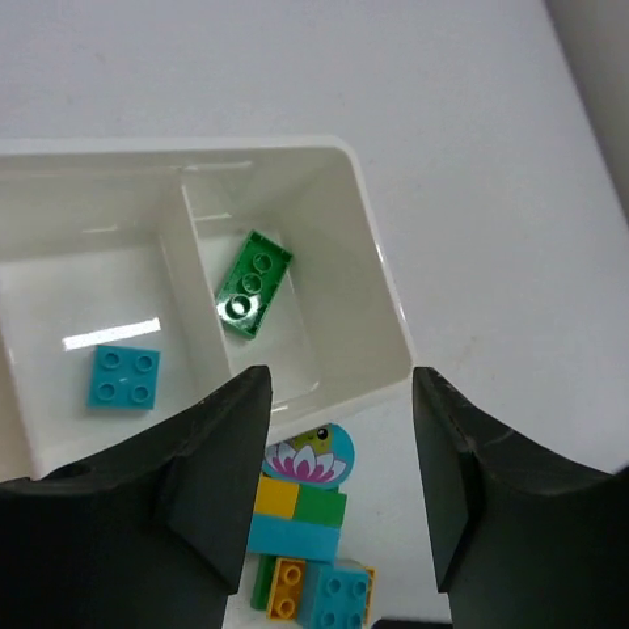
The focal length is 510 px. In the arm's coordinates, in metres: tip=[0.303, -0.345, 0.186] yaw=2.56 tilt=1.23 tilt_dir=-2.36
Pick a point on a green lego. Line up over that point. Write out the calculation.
Green lego: pixel (253, 281)
Spot straight below the gripper: (207, 426)
Offset right in the picture ≈ 0.019 m
Offset up in the picture ≈ 0.089 m
Picture right, in the arm's axes = (cos(yaw), sin(yaw)) = (cos(2.56), sin(2.56)) = (-0.836, 0.549)
Picture up, in the arm's axes = (-sin(yaw), cos(yaw)) = (-0.549, -0.836)
Move = offset right × picture right + offset up × picture up = 0.019 × (-0.836, 0.549) + 0.089 × (-0.549, -0.836) = (-0.065, -0.064) m
Target = tip + move = (0.303, -0.345) + (-0.065, -0.064) = (0.238, -0.409) m
Length of the move = √((-0.065)² + (-0.064)²) = 0.091 m
Lined up before moving (within 0.02 m)? 0.091 ≥ 0.02, so no
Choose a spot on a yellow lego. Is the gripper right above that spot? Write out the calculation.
Yellow lego: pixel (277, 497)
Spot straight below the gripper: (207, 426)
Offset right in the picture ≈ 0.034 m
Offset up in the picture ≈ -0.040 m
Picture right, in the arm's axes = (cos(yaw), sin(yaw)) = (cos(2.56), sin(2.56)) = (-0.836, 0.549)
Picture up, in the arm's axes = (-sin(yaw), cos(yaw)) = (-0.549, -0.836)
Move = offset right × picture right + offset up × picture up = 0.034 × (-0.836, 0.549) + (-0.040) × (-0.549, -0.836) = (-0.006, 0.052) m
Target = tip + move = (0.303, -0.345) + (-0.006, 0.052) = (0.297, -0.293) m
Length of the move = √((-0.006)² + 0.052²) = 0.052 m
Lined up (within 0.02 m)? 0.052 ≥ 0.02, so no
